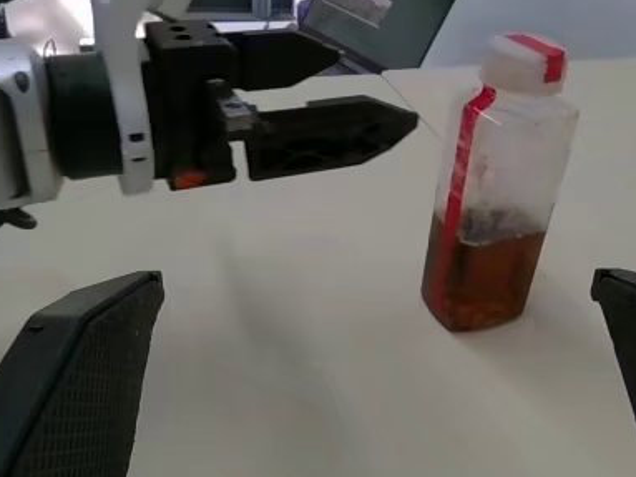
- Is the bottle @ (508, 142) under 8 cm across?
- yes
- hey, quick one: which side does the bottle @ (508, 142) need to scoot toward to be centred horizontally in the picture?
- left
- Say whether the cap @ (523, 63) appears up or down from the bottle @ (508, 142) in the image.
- up
